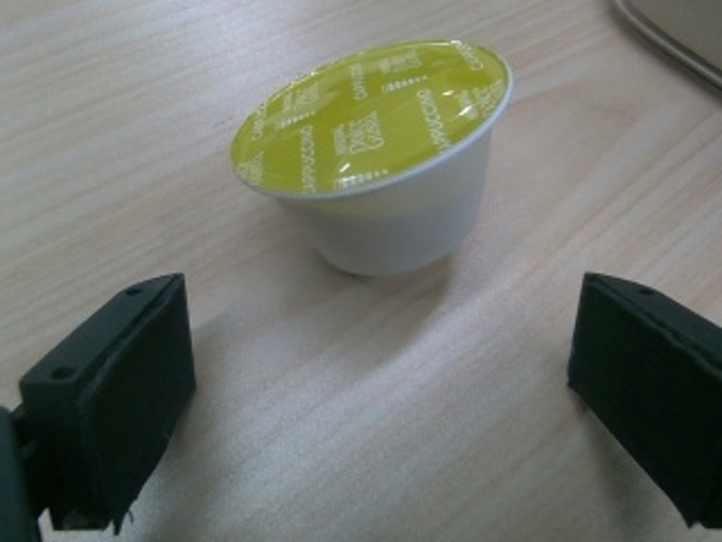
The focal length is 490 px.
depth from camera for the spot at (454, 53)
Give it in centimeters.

9.7

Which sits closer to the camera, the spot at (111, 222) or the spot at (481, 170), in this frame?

spot at (481, 170)

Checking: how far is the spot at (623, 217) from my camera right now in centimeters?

12.9

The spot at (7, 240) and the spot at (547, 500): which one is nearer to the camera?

spot at (547, 500)

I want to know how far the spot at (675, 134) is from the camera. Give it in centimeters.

14.4

